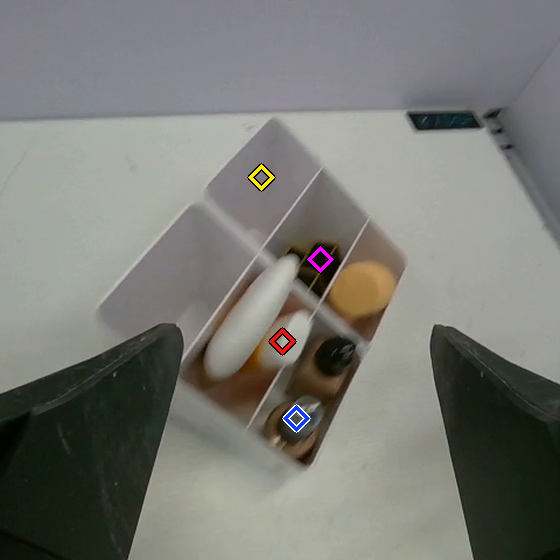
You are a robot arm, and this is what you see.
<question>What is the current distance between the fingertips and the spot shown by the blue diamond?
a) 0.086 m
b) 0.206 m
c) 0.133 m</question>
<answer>c)</answer>
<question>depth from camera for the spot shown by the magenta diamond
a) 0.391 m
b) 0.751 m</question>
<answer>a)</answer>
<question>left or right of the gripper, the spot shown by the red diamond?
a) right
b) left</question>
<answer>b)</answer>
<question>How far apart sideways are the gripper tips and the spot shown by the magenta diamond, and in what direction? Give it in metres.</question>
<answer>0.004 m right</answer>
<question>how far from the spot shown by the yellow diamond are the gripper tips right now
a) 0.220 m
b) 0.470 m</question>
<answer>a)</answer>
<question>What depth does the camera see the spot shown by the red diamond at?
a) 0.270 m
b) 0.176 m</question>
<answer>a)</answer>
